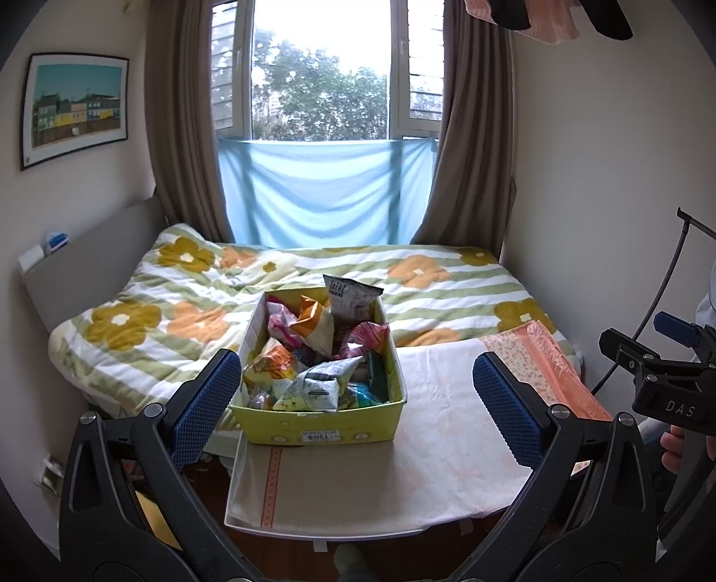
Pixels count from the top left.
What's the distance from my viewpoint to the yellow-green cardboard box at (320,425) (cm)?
approx. 33.5 cm

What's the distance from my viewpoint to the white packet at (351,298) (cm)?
approx. 52.1 cm

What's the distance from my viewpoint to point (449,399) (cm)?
approx. 47.0 cm

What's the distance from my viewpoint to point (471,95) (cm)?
approx. 115.8 cm

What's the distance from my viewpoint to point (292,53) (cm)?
approx. 122.0 cm

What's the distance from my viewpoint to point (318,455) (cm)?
approx. 37.2 cm

